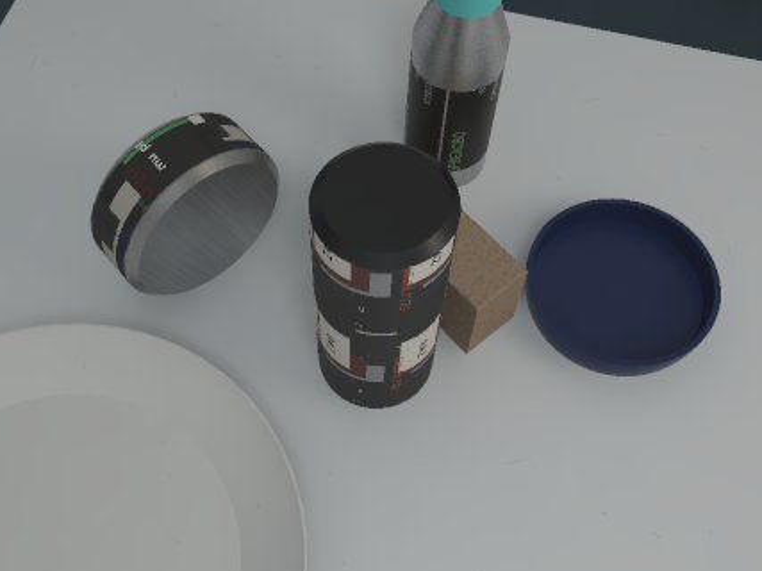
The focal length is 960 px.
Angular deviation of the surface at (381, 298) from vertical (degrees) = 0
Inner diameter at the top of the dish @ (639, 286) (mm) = 84
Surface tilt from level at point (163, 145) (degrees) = 2
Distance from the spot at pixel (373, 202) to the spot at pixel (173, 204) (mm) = 105
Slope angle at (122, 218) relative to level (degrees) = 50
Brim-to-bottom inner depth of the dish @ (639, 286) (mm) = 13
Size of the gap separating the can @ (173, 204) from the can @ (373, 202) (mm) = 55
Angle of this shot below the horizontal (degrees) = 61
